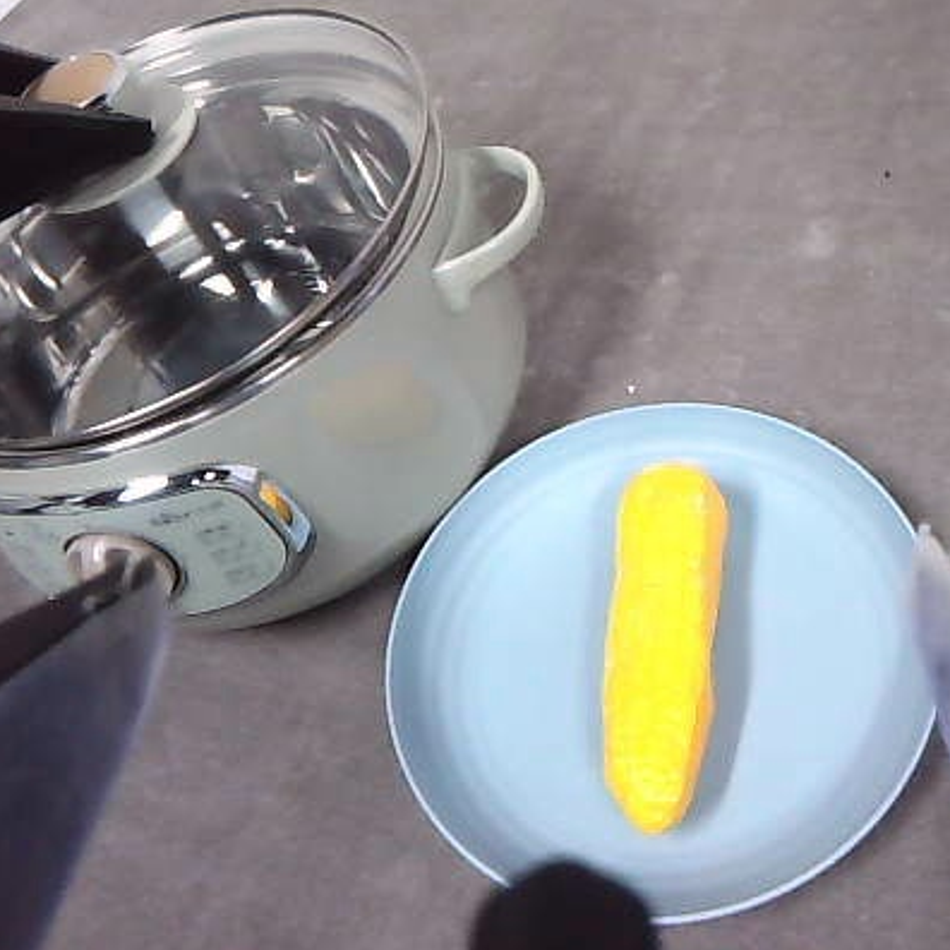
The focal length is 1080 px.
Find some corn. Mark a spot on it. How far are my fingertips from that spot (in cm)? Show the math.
Where the fingertips would meet: at (546, 584), depth ~ 13.4 cm
Corn: at (658, 696), depth ~ 35.6 cm
Forward = object depth - fingertip depth = 35.6 - 13.4 = 22.2 cm
Right of the fingertips ~ 3.7 cm
Down from the fingertips ~ 8.0 cm
Total distance = sqrt(forward**2 + right**2 + down**2) = sqrt(22.2**2 + 3.7**2 + 8.0**2) = 23.9 cm
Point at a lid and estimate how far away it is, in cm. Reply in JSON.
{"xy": [152, 284], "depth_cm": 52.2}
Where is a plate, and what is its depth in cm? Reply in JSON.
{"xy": [492, 672], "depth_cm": 41.2}
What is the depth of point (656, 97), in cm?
63.9
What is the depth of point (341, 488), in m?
0.399
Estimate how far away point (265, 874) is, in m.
0.387
